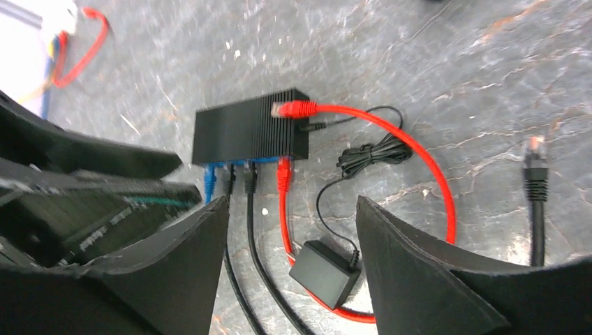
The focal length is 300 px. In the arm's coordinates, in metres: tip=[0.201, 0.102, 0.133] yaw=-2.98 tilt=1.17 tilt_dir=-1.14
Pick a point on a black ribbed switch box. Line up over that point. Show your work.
Black ribbed switch box: at (239, 134)
Where the gripper would land: (372, 215)
Offset right in the image: about -0.128 m
Offset up in the image: about 0.086 m
Image right, in the arm's axes = (cos(yaw), sin(yaw)) = (cos(-2.98), sin(-2.98)) = (-0.987, -0.161)
Image up, in the arm's axes = (-sin(yaw), cos(yaw)) = (0.161, -0.987)
Move = offset right * image right + offset up * image up = -0.128 * (-0.987, -0.161) + 0.086 * (0.161, -0.987) = (0.140, -0.064) m
Target = tip + move = (0.201, 0.102) + (0.140, -0.064) = (0.341, 0.038) m
Distance to move = sqrt(0.140^2 + (-0.064)^2) = 0.154 m
Lined up before the move (within 0.02 m)? 0.154 >= 0.02, so no
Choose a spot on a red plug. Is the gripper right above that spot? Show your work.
Red plug: at (294, 109)
Where the gripper would land: (372, 215)
Offset right in the image: about -0.059 m
Offset up in the image: about 0.098 m
Image right, in the arm's axes = (cos(yaw), sin(yaw)) = (cos(-2.98), sin(-2.98)) = (-0.987, -0.161)
Image up, in the arm's axes = (-sin(yaw), cos(yaw)) = (0.161, -0.987)
Move = offset right * image right + offset up * image up = -0.059 * (-0.987, -0.161) + 0.098 * (0.161, -0.987) = (0.074, -0.087) m
Target = tip + move = (0.201, 0.102) + (0.074, -0.087) = (0.275, 0.015) m
Distance to move = sqrt(0.074^2 + (-0.087)^2) = 0.114 m
Lined up (within 0.02 m)? 0.114 >= 0.02, so no
